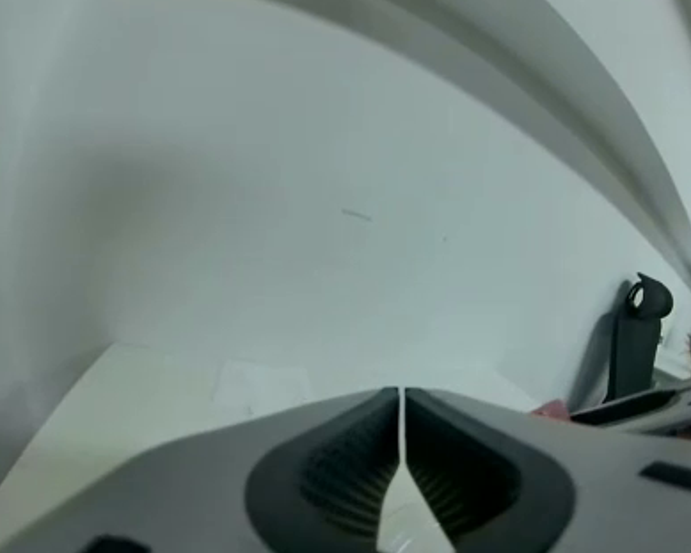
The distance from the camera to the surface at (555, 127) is 43.7 cm.
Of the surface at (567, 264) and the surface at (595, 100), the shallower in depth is the surface at (595, 100).
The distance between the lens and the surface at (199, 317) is 38.9 cm.
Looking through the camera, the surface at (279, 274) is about 40.1 cm away.
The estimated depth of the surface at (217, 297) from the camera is 38.9 cm.
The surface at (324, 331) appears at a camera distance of 43.9 cm.
